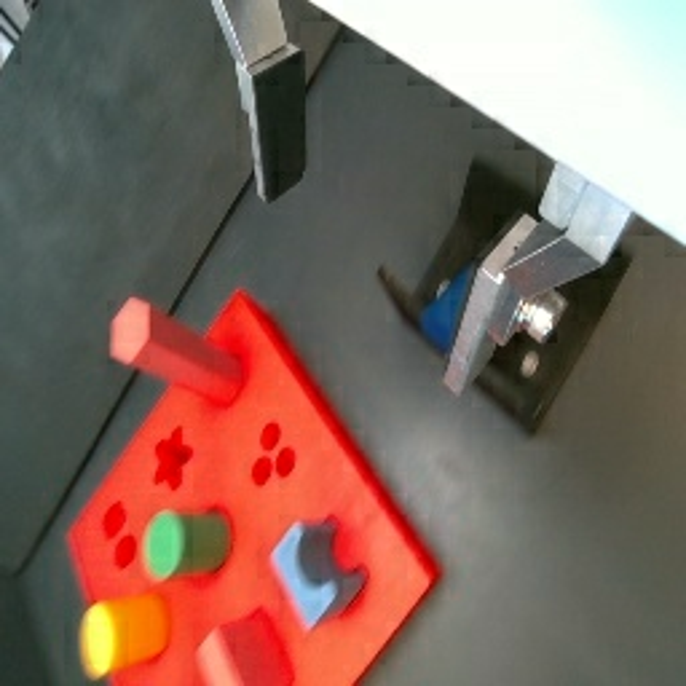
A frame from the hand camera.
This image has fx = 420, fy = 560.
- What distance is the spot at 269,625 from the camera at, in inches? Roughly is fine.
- about 11 inches
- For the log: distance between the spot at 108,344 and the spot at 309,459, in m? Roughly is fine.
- about 0.26 meters
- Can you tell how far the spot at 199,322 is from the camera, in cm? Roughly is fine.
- about 43 centimeters
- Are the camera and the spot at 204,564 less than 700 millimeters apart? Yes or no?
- yes
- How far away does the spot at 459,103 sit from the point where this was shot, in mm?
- about 375 millimeters
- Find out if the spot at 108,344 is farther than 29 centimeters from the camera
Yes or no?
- yes
